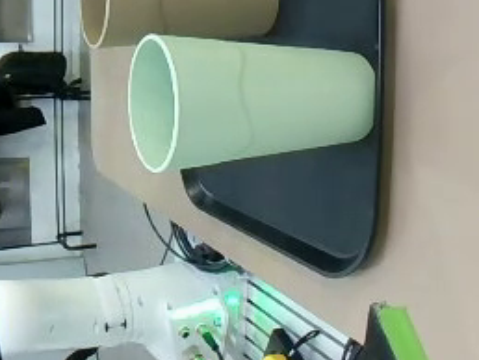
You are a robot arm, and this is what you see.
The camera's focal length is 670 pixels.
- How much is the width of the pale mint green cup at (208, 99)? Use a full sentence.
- The physical width of the pale mint green cup at (208, 99) comes out to 2.8 inches.
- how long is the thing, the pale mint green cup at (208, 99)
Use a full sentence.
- The longest side of the pale mint green cup at (208, 99) is approximately 6.7 inches.
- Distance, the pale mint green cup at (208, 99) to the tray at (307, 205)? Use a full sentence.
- The distance separating the pale mint green cup at (208, 99) and the tray at (307, 205) is roughly 7.8 inches.
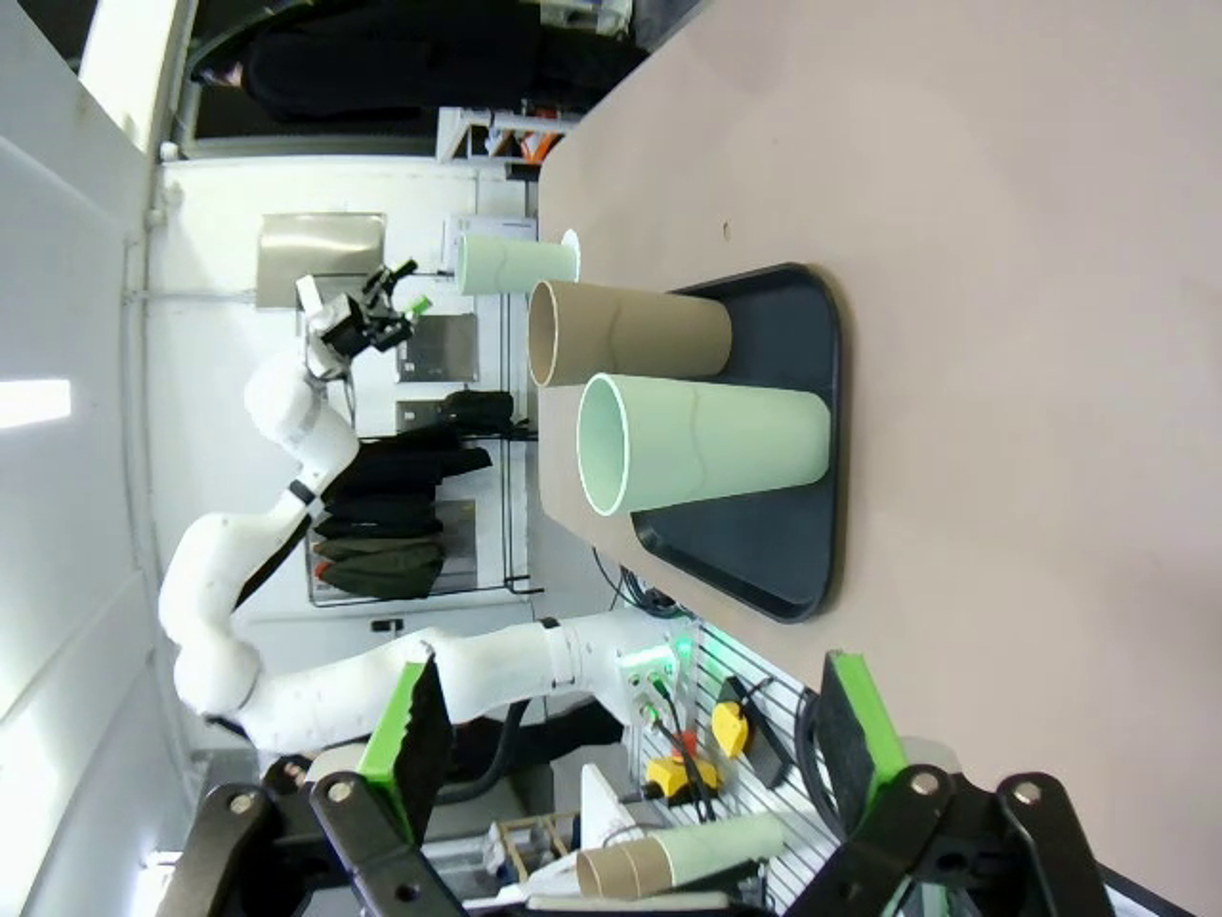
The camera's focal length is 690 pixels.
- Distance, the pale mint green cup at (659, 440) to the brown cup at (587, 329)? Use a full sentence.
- The distance separating the pale mint green cup at (659, 440) and the brown cup at (587, 329) is roughly 6.0 inches.
